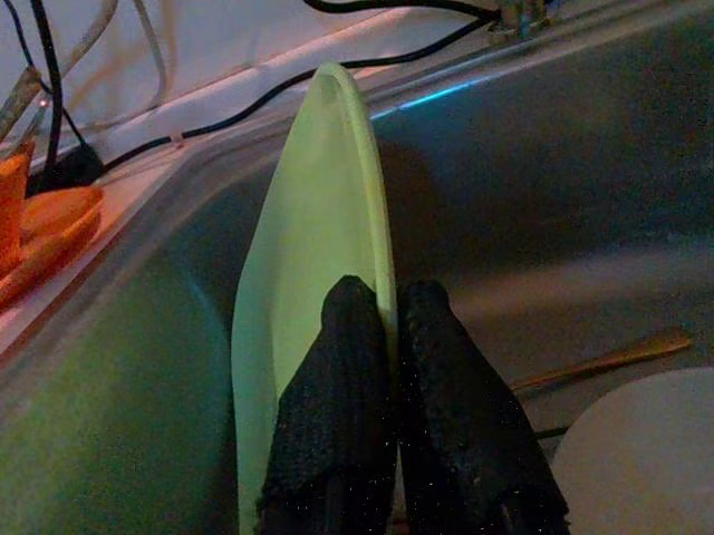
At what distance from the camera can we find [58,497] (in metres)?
0.177

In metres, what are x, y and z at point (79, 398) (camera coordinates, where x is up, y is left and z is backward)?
(-0.063, 0.126, -0.200)

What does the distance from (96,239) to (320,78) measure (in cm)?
22.4

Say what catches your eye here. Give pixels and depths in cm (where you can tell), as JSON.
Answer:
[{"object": "green plate", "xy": [301, 256]}, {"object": "thin utensil", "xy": [602, 360], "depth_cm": 30.6}]

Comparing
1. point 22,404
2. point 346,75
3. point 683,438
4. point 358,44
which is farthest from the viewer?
point 358,44

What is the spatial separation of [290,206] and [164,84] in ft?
0.920

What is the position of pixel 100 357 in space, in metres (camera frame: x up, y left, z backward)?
(-0.048, 0.126, -0.215)

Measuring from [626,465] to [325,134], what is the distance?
21.3 centimetres

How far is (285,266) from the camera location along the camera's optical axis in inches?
8.12

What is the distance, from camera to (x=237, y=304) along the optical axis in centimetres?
28.6

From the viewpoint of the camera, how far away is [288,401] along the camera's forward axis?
0.066 metres

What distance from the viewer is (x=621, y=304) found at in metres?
0.328

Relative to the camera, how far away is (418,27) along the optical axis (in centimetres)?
33.6

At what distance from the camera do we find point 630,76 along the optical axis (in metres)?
0.267

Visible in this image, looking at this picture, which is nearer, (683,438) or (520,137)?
(683,438)

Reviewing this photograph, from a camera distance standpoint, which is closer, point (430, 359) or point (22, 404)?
point (430, 359)

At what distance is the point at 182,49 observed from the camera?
14.90 inches
